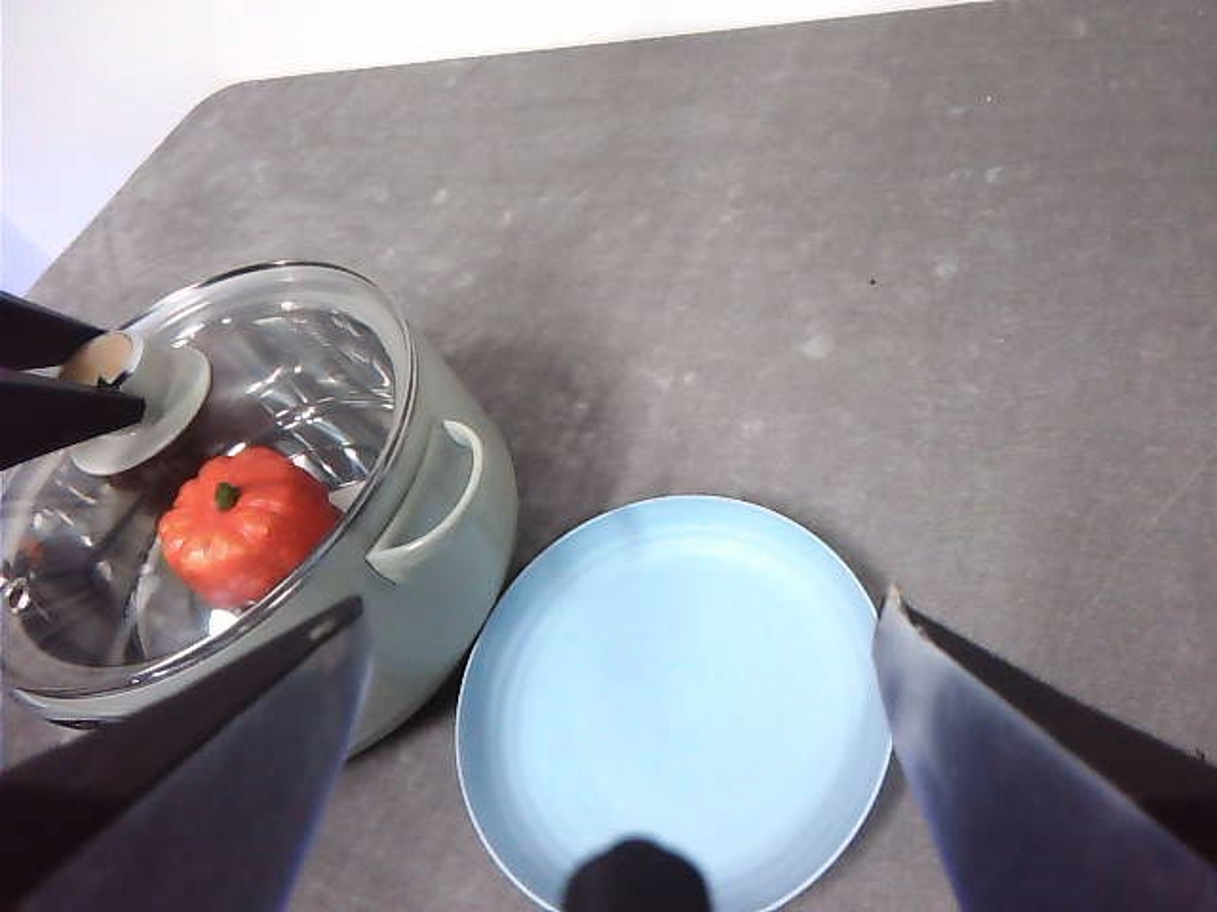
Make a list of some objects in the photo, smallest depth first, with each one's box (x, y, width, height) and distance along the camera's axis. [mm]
red pumpkin: [158, 446, 182, 160]; 405 mm
light blue plate: [456, 496, 434, 416]; 405 mm

